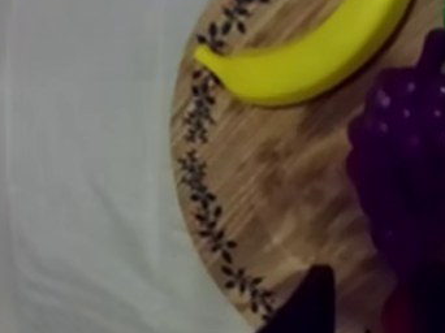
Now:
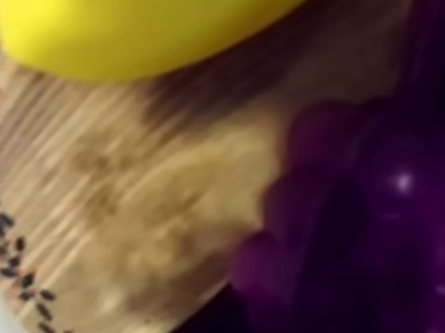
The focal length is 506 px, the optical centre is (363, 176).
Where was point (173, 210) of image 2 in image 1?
[313, 176]
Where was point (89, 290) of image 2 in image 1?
[260, 236]
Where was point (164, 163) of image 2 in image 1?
[308, 151]
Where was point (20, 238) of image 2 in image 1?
[218, 207]
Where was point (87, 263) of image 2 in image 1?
[261, 218]
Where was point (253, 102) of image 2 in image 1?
[351, 114]
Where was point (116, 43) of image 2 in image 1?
[290, 80]
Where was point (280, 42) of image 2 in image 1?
[361, 84]
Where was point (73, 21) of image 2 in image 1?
[269, 73]
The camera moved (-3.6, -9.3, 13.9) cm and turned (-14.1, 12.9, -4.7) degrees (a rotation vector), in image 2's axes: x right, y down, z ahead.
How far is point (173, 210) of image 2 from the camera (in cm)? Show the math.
Same point in image 1: (313, 176)
Lens distortion: too large to triangulate
Estimated depth ≈ 15.9 cm
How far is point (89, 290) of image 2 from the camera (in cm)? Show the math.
Same point in image 1: (260, 236)
Lens distortion: too large to triangulate
Estimated depth ≈ 17.2 cm
